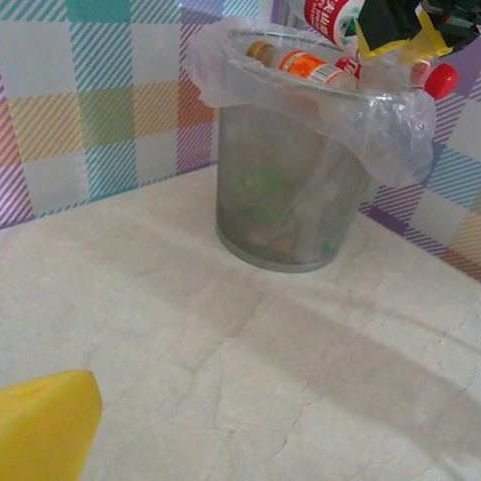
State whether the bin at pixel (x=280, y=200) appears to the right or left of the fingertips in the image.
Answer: Left
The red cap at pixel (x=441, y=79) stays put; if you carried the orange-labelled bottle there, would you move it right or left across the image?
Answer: Right
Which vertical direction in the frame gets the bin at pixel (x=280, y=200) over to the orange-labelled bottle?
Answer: Up
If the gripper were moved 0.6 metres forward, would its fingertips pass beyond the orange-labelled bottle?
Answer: Yes
